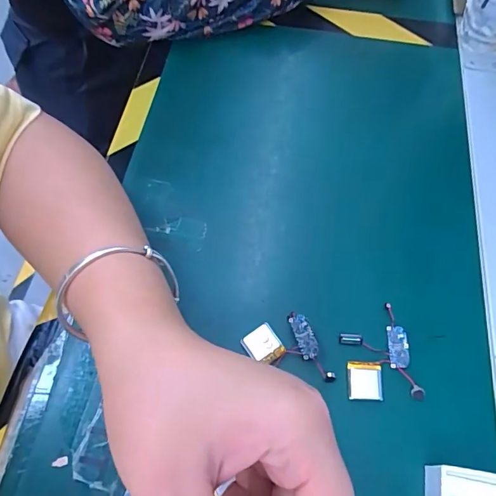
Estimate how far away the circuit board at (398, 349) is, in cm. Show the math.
Endpoints: (396, 325), (400, 368)
Real size ≈ 2.9 cm
Apparent size = sqrt((400 - 396)^2 + (368 - 325)^2) = 43 px
Focal length ≈ 420 px
Distance from the camera = focal length * real size / apparent size = 420 * 2.9 / 43 = 28.3 cm
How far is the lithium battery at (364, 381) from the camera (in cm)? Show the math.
Endpoints: (364, 361), (364, 400)
Real size ≈ 2.5 cm
Apparent size = 400 - 361 = 39 px
Distance from the camera = focal length * real size / apparent size = 420 * 2.5 / 39 = 26.9 cm
